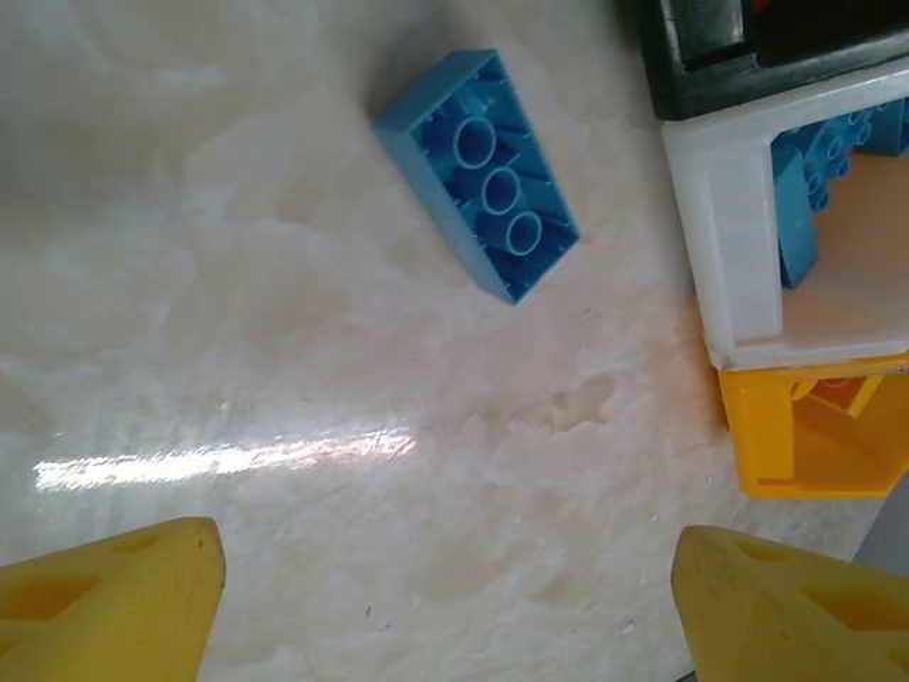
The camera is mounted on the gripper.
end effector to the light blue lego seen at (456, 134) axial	78 mm
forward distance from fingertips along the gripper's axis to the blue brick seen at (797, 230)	152 mm
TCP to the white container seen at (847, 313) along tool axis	139 mm
